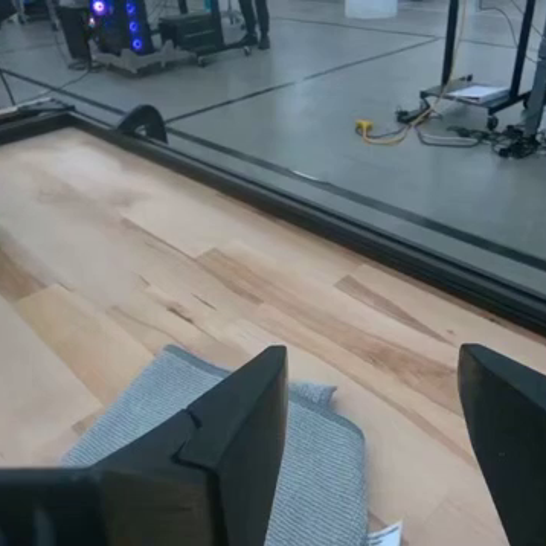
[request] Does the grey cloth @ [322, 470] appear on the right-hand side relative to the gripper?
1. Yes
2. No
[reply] 2
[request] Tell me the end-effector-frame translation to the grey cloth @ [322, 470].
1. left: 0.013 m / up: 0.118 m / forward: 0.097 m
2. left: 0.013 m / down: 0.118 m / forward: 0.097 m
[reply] 2
